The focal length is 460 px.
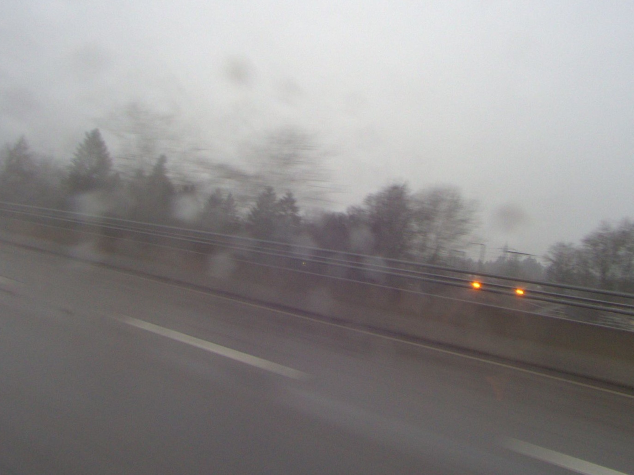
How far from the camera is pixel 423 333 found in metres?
8.25

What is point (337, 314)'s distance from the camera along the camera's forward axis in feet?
30.0

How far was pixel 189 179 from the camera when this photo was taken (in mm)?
23016

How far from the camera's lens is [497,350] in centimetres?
757

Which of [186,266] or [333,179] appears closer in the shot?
[186,266]

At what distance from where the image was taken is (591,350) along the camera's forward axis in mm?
7053

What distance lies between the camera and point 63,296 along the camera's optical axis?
25.2 ft

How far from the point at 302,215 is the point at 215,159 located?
651cm

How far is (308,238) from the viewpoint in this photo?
21446 millimetres

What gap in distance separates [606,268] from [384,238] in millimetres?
50581

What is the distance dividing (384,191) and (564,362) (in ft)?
183

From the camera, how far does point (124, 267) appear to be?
12.6 m

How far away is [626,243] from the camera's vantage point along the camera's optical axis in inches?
2903

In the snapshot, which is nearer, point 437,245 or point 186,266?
point 186,266

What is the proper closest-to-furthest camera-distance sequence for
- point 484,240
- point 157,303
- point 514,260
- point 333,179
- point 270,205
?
point 157,303 < point 270,205 < point 333,179 < point 484,240 < point 514,260

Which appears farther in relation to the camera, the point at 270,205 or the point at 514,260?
the point at 514,260

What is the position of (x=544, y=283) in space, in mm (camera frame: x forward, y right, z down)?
(7671, 3828, 737)

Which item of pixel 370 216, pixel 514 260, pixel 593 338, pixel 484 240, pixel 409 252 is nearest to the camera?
pixel 593 338

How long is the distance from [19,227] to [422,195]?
1619 inches

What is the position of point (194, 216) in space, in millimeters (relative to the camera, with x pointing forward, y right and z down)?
(22954, -6167, -1051)

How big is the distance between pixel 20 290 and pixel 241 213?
10.8 m

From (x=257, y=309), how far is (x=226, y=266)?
77.0 inches

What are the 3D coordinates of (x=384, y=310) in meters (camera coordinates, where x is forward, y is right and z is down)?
(8.79, 1.30, 1.36)
